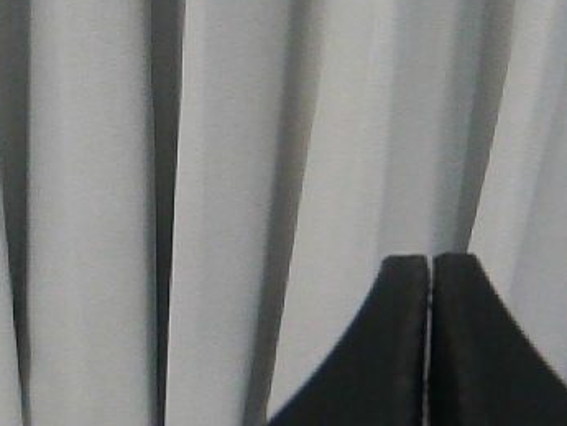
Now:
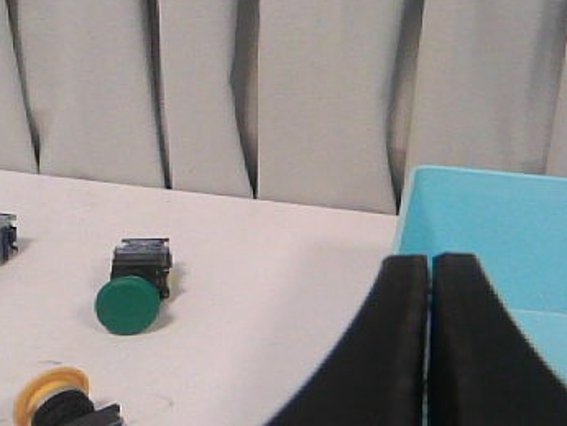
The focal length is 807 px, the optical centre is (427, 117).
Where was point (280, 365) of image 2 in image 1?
out of view
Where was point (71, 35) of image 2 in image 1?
[78, 412]
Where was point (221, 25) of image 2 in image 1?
[227, 422]
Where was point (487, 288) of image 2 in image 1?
on the gripper
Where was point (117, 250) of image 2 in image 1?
out of view
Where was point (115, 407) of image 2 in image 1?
out of view
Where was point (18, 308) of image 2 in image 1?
out of view
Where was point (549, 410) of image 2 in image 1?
on the gripper
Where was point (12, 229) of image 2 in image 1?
out of view
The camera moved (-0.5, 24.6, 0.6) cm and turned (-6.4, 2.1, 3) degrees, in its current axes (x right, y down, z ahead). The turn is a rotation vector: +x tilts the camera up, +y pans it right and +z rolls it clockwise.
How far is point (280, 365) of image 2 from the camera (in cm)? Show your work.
Match in image 1: out of view, so can't triangulate
Depth ≈ 50.7 cm
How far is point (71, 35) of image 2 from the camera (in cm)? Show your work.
Match in image 1: (78, 412)
Lens distortion: small
Without the rotation = (78, 412) rotated by (6.4, -2.1, -3) degrees = (69, 335)
Parallax in y = 335 − 35 = 300 px
Pixels from centre = 335 − 117 = 218 px
Depth = (focal length × move down − pixels from centre × move ahead) ÷ parallax = (807 × 24.6 − 218 × 0.6) ÷ 300 = (19852.2 − 130.8) ÷ 300 = 19721.4 ÷ 300 = 65.7 cm
